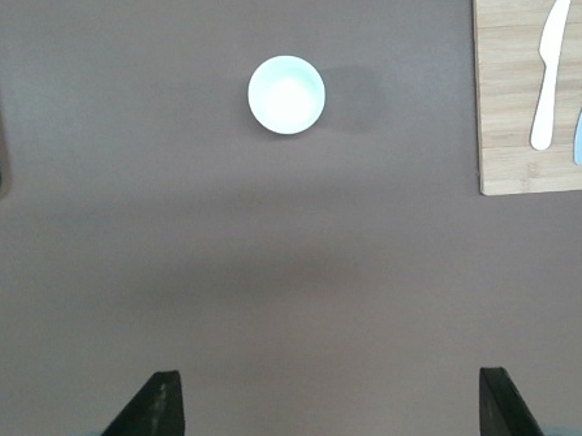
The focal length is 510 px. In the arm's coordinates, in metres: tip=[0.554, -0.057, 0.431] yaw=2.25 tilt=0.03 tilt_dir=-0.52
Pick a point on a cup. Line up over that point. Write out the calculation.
Cup: at (287, 94)
Spot straight below the gripper: (362, 198)
Gap right in the image ≈ -0.080 m
Gap up in the image ≈ 0.120 m
Image right, in the arm's axes = (cos(yaw), sin(yaw)) = (cos(2.25), sin(2.25)) = (-0.628, 0.778)
Image up, in the arm's axes = (-sin(yaw), cos(yaw)) = (-0.778, -0.628)
Move = gap right × image right + gap up × image up = -0.080 × (-0.628, 0.778) + 0.120 × (-0.778, -0.628) = (-0.043, -0.138) m
New position = tip + move = (0.554, -0.057) + (-0.043, -0.138) = (0.511, -0.195) m
Length of the move = √((-0.043)² + (-0.138)²) = 0.145 m
Lined up before moving (within 0.02 m)? 0.145 ≥ 0.02, so no
